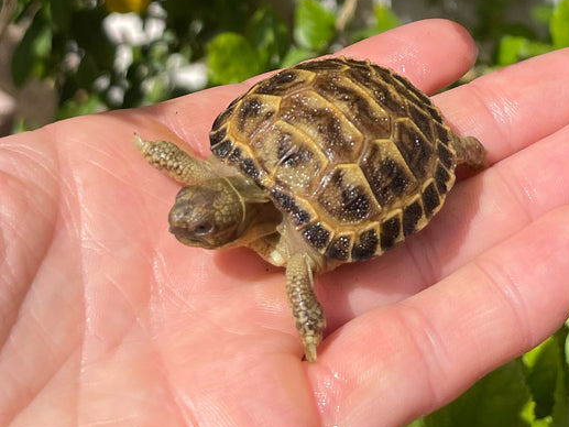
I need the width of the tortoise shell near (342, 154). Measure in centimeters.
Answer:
I'd say 3 centimeters.
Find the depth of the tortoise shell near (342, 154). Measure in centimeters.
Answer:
Roughly 18 centimeters from the viewpoint.
